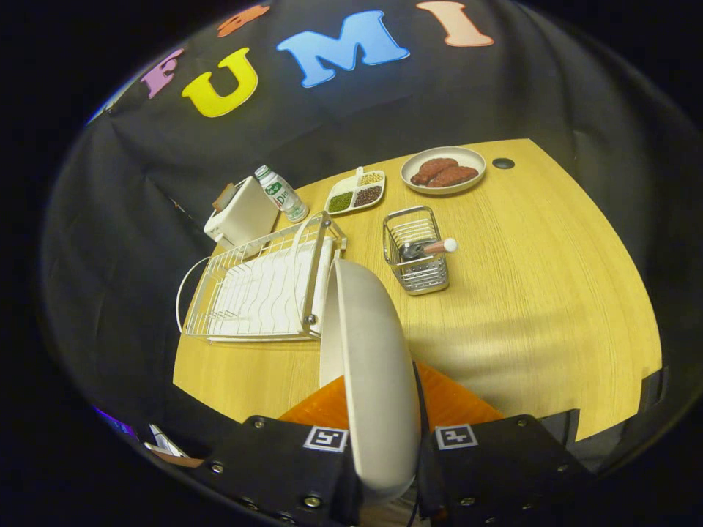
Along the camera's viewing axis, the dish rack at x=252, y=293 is 51.6 centimeters out.
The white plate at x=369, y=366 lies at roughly 8.2 centimeters from the camera.
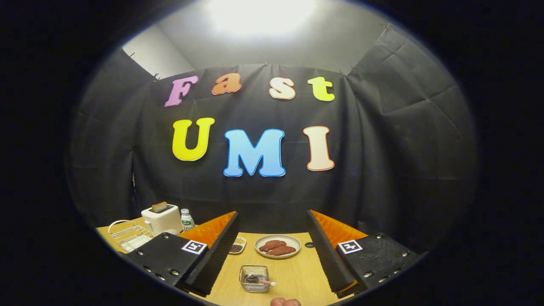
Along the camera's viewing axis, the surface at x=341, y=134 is 81.5 centimeters out.
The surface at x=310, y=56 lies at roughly 92.0 centimeters from the camera.
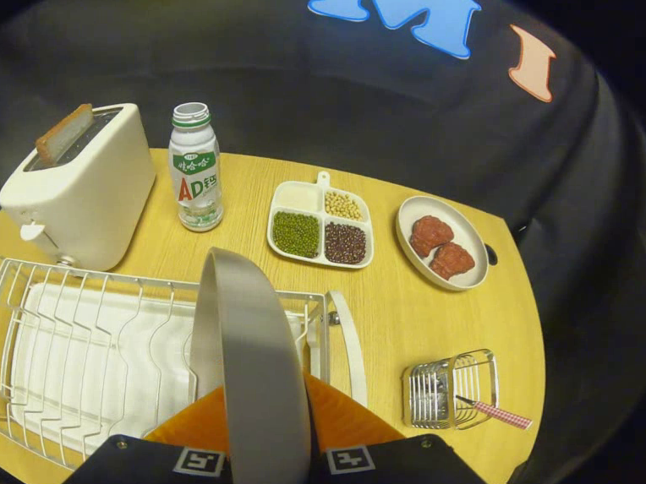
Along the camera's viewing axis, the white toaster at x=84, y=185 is 18.4 centimeters out.
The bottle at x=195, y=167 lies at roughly 26.1 centimeters from the camera.
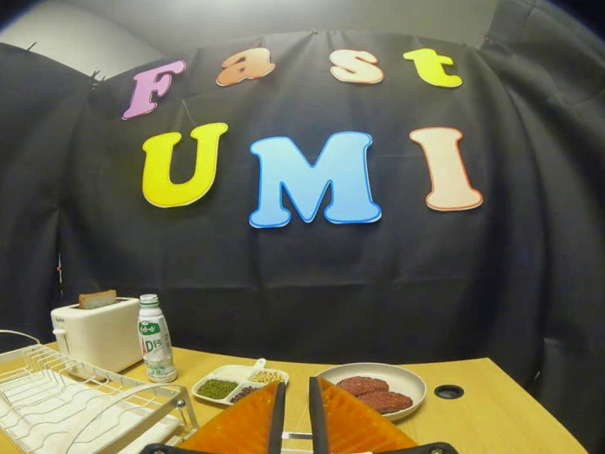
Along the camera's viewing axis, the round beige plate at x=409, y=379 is 41.0 centimeters out.
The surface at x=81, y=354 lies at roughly 34.3 centimeters from the camera.
